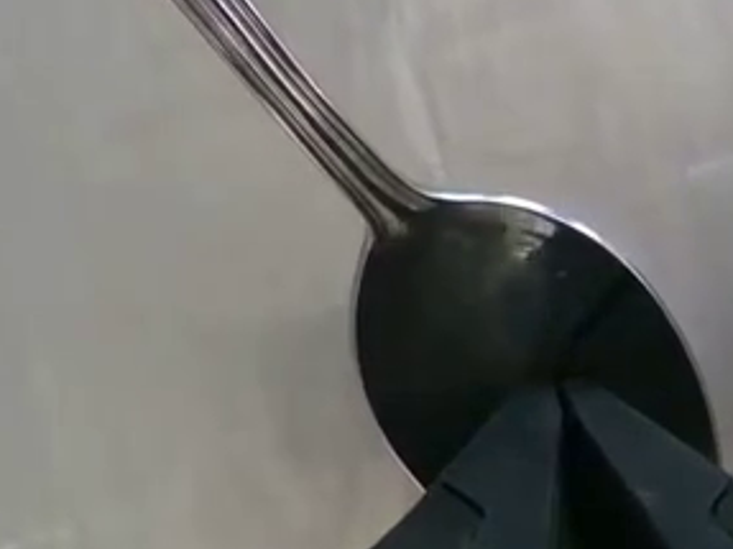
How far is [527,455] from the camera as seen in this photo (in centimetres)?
7.9

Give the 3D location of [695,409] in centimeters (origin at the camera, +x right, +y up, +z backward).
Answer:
(4.1, -1.7, -10.0)

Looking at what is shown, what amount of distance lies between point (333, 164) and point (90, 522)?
5.9 centimetres

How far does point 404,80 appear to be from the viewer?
10.8 cm

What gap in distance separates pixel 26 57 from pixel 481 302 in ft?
0.230

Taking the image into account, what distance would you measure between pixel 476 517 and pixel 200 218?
0.206 ft

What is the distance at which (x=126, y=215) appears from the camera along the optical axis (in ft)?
0.384

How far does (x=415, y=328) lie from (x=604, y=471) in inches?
1.37

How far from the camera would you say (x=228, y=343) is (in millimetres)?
114

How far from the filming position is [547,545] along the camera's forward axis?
63 mm

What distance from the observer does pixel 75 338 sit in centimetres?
11.9

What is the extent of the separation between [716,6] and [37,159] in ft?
0.302

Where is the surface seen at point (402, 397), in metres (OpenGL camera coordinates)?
(0.005, -0.016, -0.107)

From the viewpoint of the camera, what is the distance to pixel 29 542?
122 millimetres

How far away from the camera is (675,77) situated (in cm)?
10.1

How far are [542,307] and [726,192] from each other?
0.091 feet

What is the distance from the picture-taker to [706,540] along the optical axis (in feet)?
0.202

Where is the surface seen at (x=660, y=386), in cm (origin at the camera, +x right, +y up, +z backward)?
(3.7, -1.4, -10.0)
